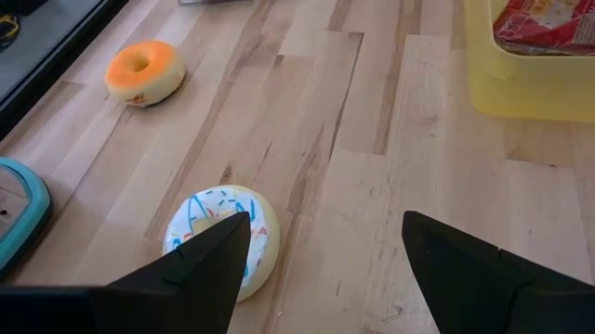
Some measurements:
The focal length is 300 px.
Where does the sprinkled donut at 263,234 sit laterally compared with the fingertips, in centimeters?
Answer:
3.4 centimeters left.
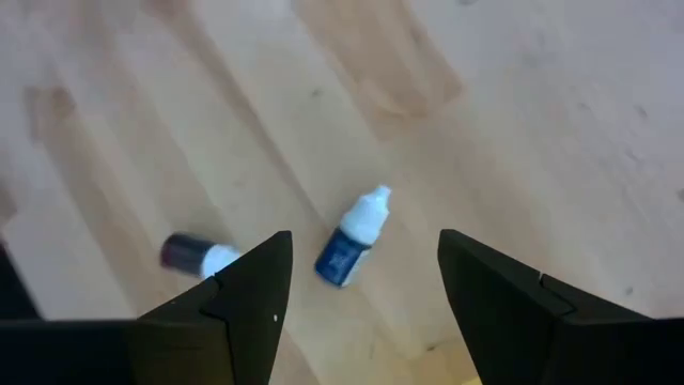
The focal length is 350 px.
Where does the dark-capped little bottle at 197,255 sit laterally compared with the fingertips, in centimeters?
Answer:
8.0 centimeters left.
